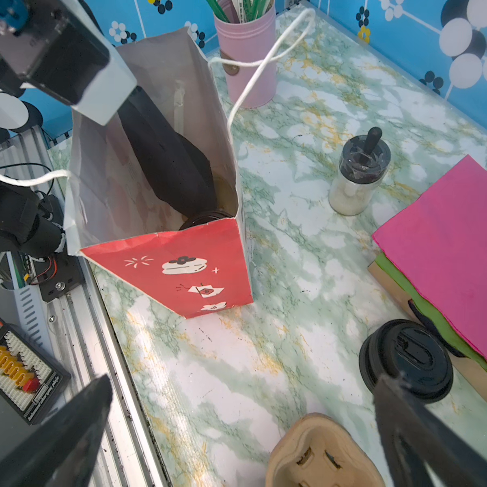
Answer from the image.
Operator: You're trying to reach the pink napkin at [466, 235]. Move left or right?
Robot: Right
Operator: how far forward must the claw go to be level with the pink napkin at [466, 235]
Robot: ~25.6 cm
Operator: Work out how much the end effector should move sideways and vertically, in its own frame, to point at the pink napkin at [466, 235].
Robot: 30.1 cm right, 7.5 cm down
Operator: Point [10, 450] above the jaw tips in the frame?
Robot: No
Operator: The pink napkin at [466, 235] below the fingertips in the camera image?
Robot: No
